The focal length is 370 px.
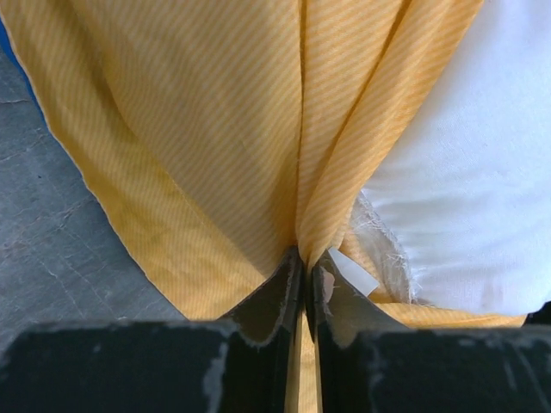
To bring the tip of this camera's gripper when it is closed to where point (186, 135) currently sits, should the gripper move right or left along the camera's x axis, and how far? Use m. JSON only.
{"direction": "left", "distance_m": 0.042}

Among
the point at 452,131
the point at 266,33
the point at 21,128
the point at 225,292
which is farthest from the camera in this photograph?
the point at 225,292

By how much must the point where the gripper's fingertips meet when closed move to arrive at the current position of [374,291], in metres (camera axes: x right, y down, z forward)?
(0.028, 0.016, 0.002)

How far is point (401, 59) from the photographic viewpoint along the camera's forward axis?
102 millimetres

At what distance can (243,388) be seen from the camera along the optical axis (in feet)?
0.136

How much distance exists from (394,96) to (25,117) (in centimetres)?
16.1

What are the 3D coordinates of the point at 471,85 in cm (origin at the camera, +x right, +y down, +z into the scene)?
(6.4, -4.0, 11.6)

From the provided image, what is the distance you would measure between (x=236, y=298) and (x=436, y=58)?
158 millimetres

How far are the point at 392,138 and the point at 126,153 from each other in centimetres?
11.4

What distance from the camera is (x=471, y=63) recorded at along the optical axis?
11.3 cm

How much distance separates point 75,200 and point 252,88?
0.409ft

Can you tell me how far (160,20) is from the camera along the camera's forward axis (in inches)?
4.28

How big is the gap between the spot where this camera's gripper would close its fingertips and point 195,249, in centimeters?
7.0

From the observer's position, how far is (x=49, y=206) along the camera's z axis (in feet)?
0.600

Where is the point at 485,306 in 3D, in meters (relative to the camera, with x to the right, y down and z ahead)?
(0.091, 0.044, 0.153)

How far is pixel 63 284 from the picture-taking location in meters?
0.188

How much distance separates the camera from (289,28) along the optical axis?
9.6 cm

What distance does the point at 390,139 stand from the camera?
115 mm

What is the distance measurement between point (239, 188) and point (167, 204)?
67mm

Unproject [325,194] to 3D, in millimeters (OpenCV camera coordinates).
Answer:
(16, -4, 117)

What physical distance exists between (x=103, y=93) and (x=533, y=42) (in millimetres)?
155

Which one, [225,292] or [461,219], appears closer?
[461,219]

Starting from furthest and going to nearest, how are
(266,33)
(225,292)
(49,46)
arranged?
(225,292)
(49,46)
(266,33)

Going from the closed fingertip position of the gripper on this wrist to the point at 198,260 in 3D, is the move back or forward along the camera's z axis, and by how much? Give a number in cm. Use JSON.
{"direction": "forward", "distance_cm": 4.8}

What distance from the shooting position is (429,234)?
0.142m

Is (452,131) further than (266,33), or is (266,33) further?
(452,131)

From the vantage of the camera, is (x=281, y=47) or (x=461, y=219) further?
(x=461, y=219)
